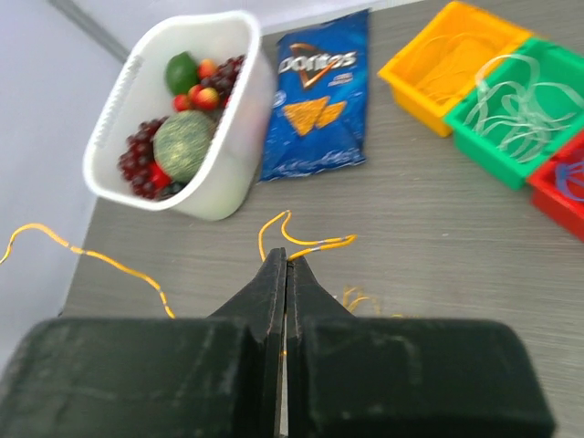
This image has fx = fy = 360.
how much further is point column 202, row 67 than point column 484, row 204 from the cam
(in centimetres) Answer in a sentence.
Compared with point column 484, row 204, point column 202, row 67 is farther from the lens by 20.9 cm.

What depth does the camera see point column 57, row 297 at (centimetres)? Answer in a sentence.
The estimated depth of point column 57, row 297 from the camera is 79.8 cm.

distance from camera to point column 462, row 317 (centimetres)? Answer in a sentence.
In this image, the depth of point column 462, row 317 is roughly 43.5 cm.

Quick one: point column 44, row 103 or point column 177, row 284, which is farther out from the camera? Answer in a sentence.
Measured from the camera, the farther of point column 177, row 284 and point column 44, row 103 is point column 44, row 103.

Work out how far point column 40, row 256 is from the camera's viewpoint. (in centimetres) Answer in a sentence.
The camera sees point column 40, row 256 at a depth of 76.3 cm.

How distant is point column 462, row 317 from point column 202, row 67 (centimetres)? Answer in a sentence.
A straight line from point column 202, row 67 to point column 462, row 317 would be 60.3 cm long.

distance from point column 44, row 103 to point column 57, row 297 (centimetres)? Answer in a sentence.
Taking depth into account, point column 44, row 103 and point column 57, row 297 are 42.7 cm apart.

